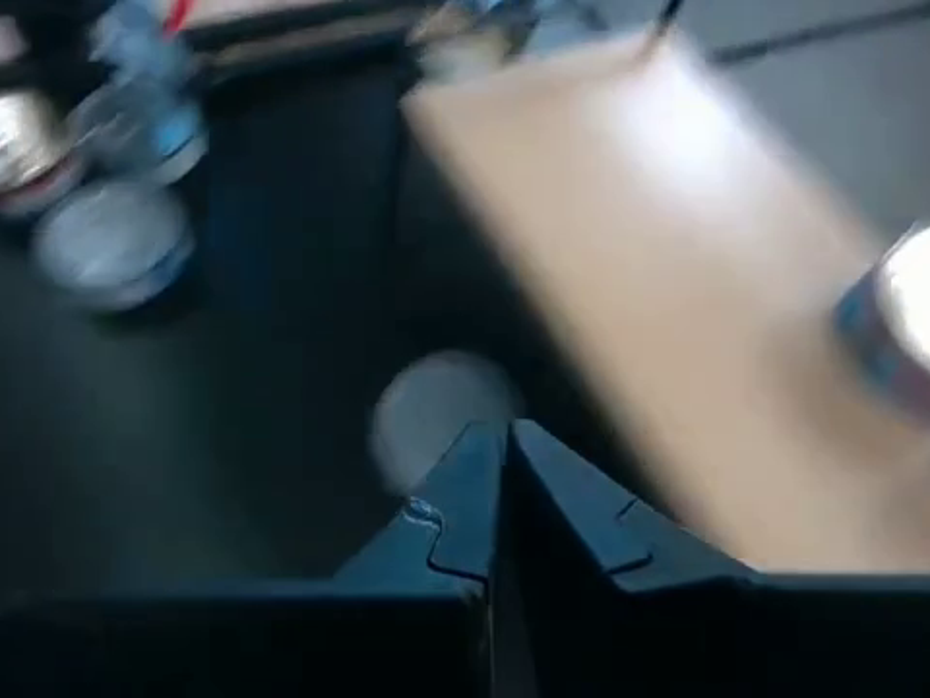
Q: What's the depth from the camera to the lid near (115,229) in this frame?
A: About 0.432 meters
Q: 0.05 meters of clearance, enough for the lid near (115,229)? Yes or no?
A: No
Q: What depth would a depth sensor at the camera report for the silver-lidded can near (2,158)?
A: About 0.416 meters
